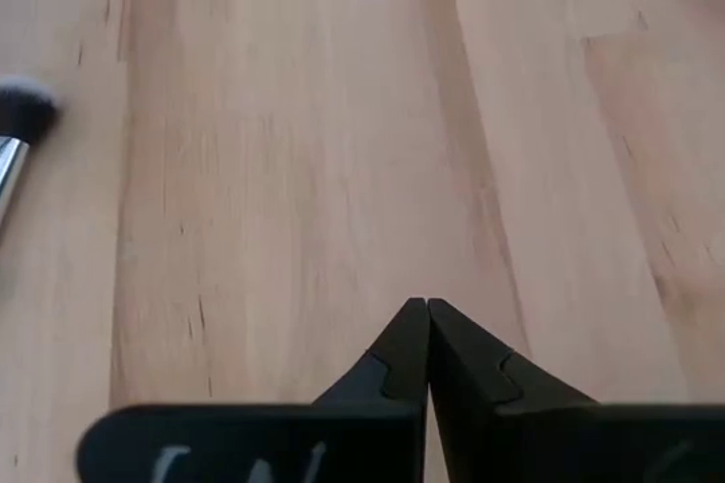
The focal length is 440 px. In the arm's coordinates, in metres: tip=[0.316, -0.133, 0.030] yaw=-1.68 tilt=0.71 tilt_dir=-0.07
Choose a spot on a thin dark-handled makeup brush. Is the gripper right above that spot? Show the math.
Thin dark-handled makeup brush: at (19, 99)
Going straight down, the gripper lands at: (424, 342)
Error right in the picture ≈ -0.152 m
Error up in the picture ≈ 0.090 m
Picture right, in the arm's axes = (cos(yaw), sin(yaw)) = (cos(-1.68), sin(-1.68)) = (-0.109, -0.994)
Picture up, in the arm's axes = (-sin(yaw), cos(yaw)) = (0.994, -0.109)
Move = error right · picture right + error up · picture up = -0.152 · (-0.109, -0.994) + 0.090 · (0.994, -0.109) = (0.106, 0.141) m
Goal = tip + move = (0.316, -0.133) + (0.106, 0.141) = (0.422, 0.008) m
Length of the move = √(0.106² + 0.141²) = 0.176 m
Lined up (within 0.02 m)? 0.176 ≥ 0.02, so no
